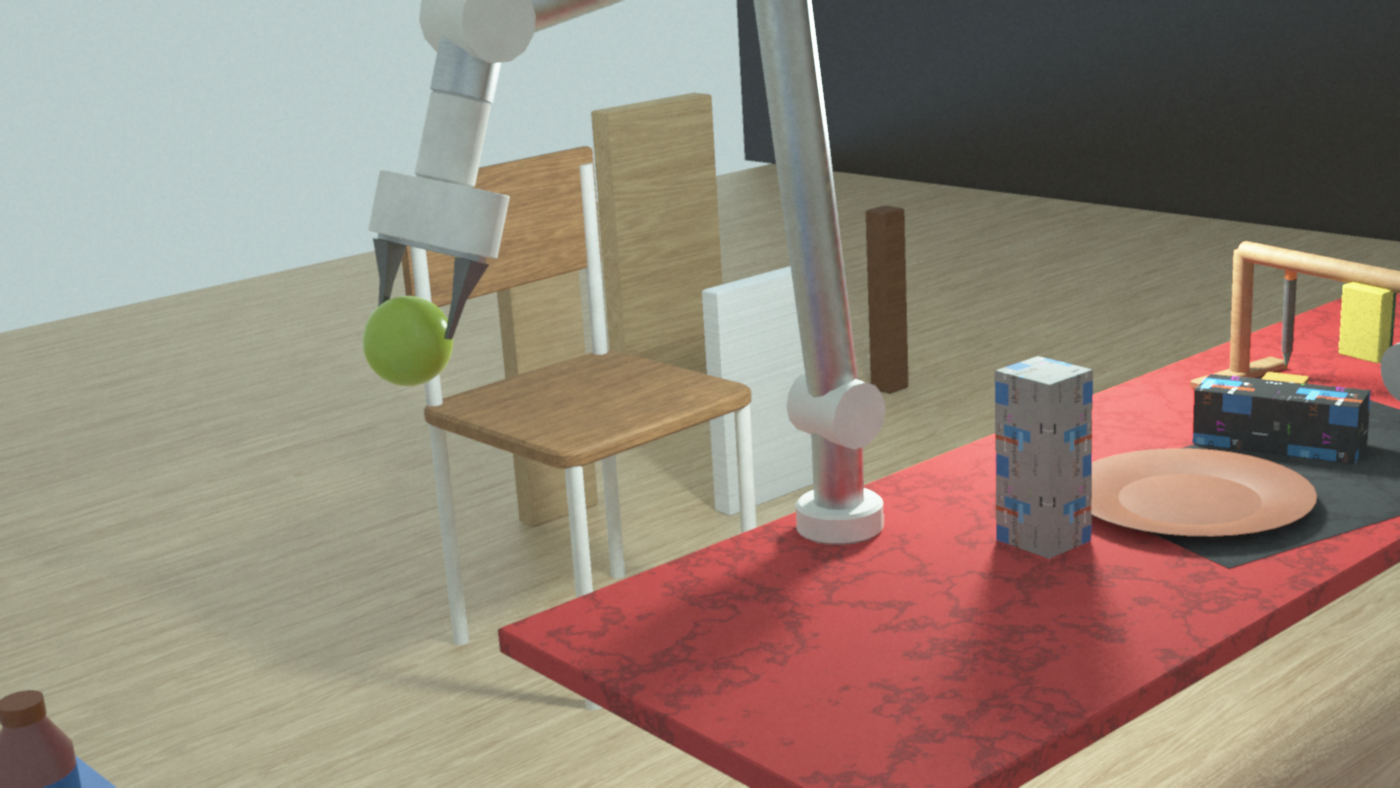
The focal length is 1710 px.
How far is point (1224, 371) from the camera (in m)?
2.336
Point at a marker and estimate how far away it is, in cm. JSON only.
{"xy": [1288, 315], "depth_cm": 224.7}
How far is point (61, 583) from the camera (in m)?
3.511
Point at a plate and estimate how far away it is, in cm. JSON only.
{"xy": [1197, 492], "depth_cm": 194.7}
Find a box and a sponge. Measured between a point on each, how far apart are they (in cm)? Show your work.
Box: pixel (1281, 417), depth ≈ 204.2 cm
Sponge: pixel (1367, 322), depth ≈ 211.2 cm
Gap across the image ≈ 17.5 cm
Depth gap = 211.2 − 204.2 = 7.0 cm
Straight-line distance = √(gap across the image² + depth gap²) = √(17.5² + 7.0²) = 18.8 cm
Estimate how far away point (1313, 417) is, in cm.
202.2
